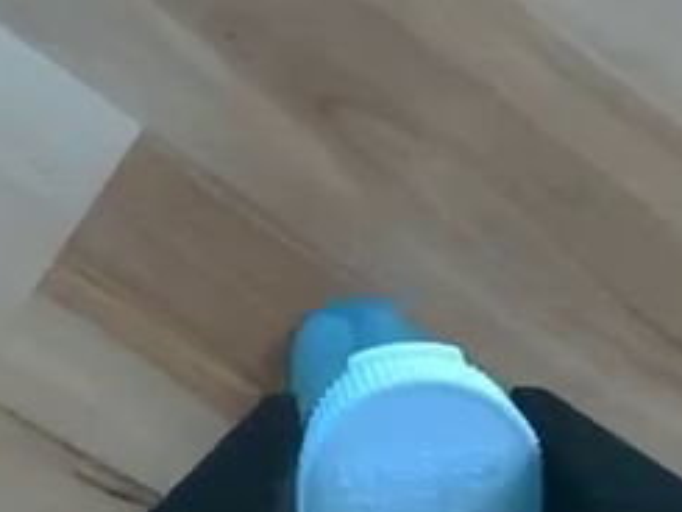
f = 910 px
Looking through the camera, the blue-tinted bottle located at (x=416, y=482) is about 0.087 m away.
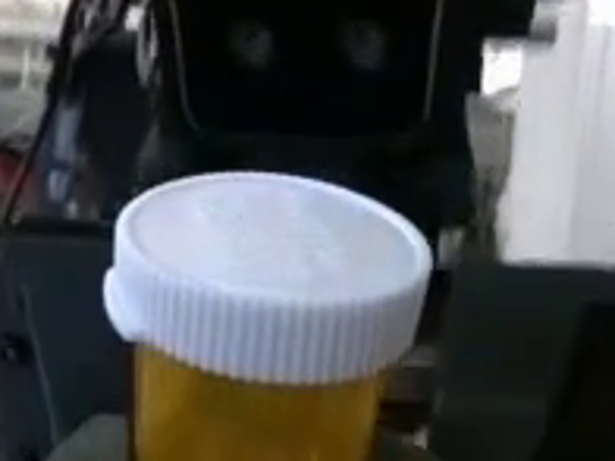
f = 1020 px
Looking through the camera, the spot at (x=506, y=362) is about 0.166 m away.
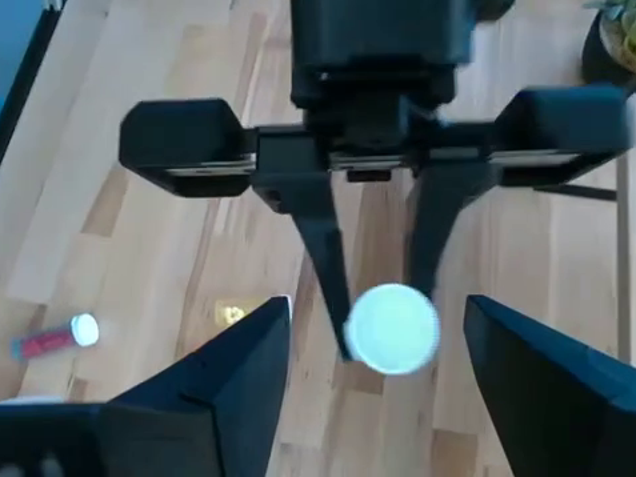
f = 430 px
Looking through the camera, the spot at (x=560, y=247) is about 0.374 m away.
